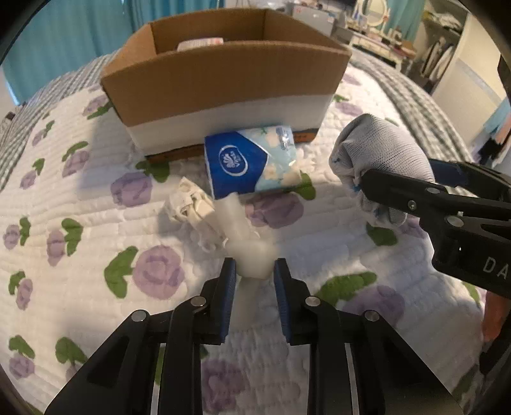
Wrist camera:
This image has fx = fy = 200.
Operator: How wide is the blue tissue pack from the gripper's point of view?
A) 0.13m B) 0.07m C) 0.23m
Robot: B
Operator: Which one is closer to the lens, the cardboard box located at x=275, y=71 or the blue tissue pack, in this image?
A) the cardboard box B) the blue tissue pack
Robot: A
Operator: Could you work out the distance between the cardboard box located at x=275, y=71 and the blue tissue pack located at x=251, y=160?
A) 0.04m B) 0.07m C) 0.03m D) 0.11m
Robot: B
